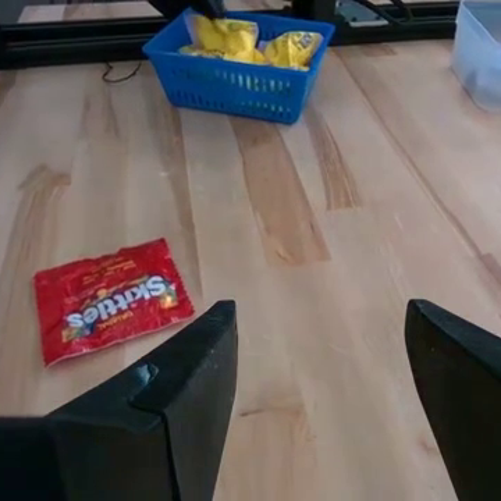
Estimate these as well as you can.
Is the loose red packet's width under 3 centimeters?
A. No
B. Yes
A.
